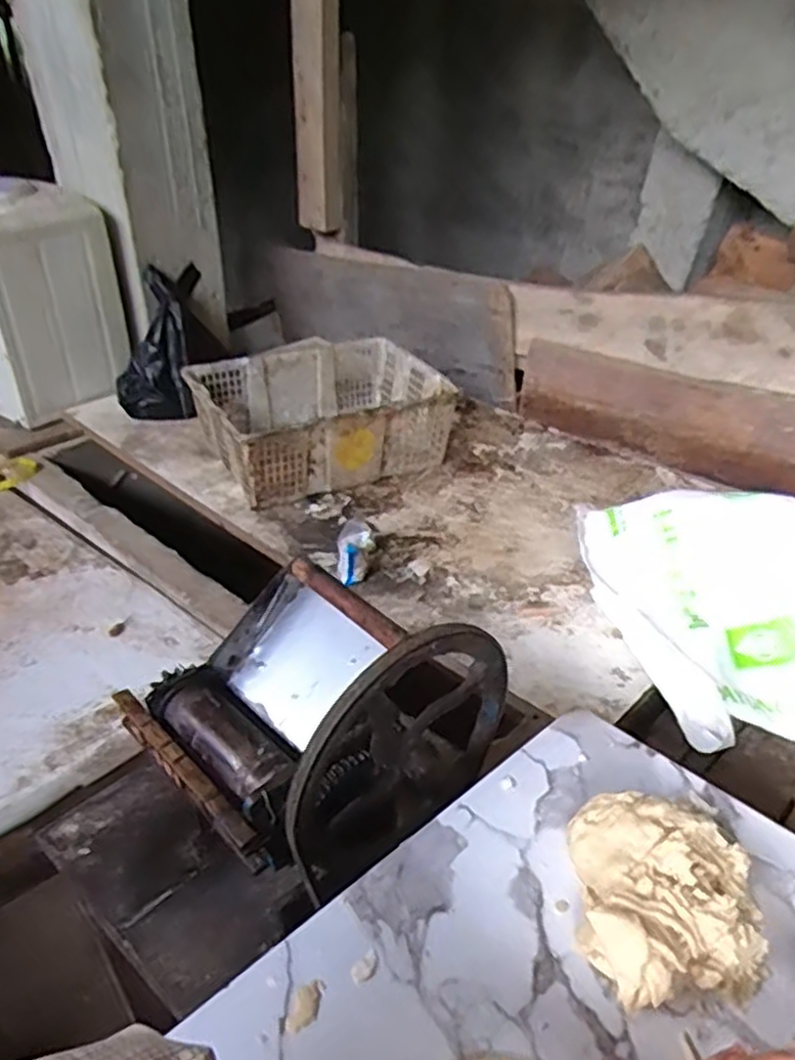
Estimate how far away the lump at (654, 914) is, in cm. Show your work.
Edges: (635, 791), (635, 1010)
True size: about 16.0 cm
Apparent size = 1010 - 791 = 219 px
Focal length: about 760 px
Distance = focal length * true size / apparent size = 760 * 16.0 / 219 = 55.5 cm
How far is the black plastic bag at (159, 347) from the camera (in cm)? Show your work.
Edges: (154, 265), (146, 420)
True size: about 34.5 cm
Apparent size = sqrt((154 - 146)^2 + (420 - 265)^2) = 155 px
Distance = focal length * true size / apparent size = 760 * 34.5 / 155 = 169.2 cm
